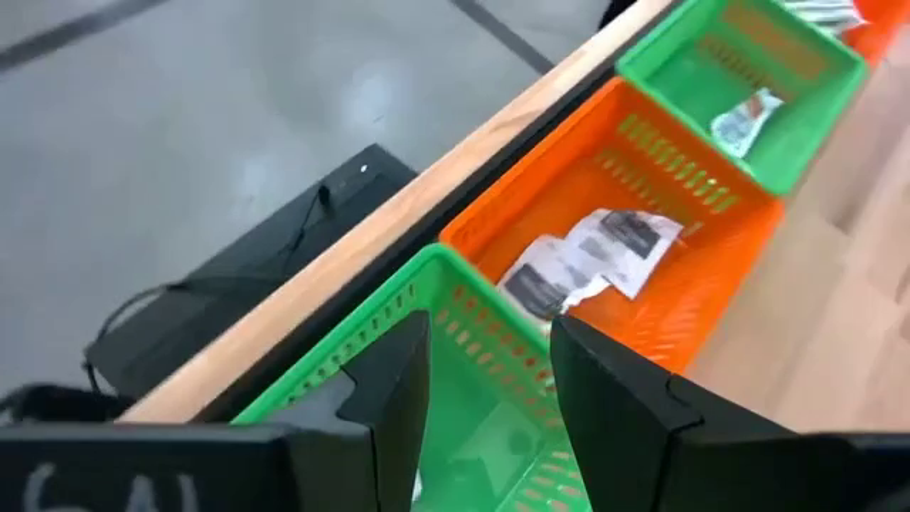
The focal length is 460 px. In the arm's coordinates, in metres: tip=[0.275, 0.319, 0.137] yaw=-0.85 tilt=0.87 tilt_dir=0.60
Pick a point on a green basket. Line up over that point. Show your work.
Green basket: pixel (498, 460)
Where the gripper would land: (444, 428)
Gap right in the picture ≈ 0.026 m
Gap up in the picture ≈ -0.013 m
Picture right, in the arm's axes = (cos(yaw), sin(yaw)) = (cos(-0.85), sin(-0.85)) = (0.660, -0.751)
Picture up, in the arm's axes = (-sin(yaw), cos(yaw)) = (0.751, 0.660)
Move = gap right · picture right + gap up · picture up = 0.026 · (0.660, -0.751) + (-0.013) · (0.751, 0.660) = (0.007, -0.028) m
New position = tip + move = (0.275, 0.319) + (0.007, -0.028) = (0.282, 0.291) m
Distance to move = √(0.007² + (-0.028)²) = 0.029 m
Lined up before moving (within 0.02 m)? 0.029 ≥ 0.02, so no
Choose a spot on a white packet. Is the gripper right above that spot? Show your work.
White packet: pixel (627, 236)
Where the gripper would land: (444, 428)
Gap right in the picture ≈ 0.104 m
Gap up in the picture ≈ 0.107 m
Picture right, in the arm's axes = (cos(yaw), sin(yaw)) = (cos(-0.85), sin(-0.85)) = (0.660, -0.751)
Picture up, in the arm's axes = (-sin(yaw), cos(yaw)) = (0.751, 0.660)
Move = gap right · picture right + gap up · picture up = 0.104 · (0.660, -0.751) + 0.107 · (0.751, 0.660) = (0.149, -0.007) m
New position = tip + move = (0.275, 0.319) + (0.149, -0.007) = (0.424, 0.312) m
Distance to move = √(0.149² + (-0.007)²) = 0.149 m
Lined up (within 0.02 m)? 0.149 ≥ 0.02, so no
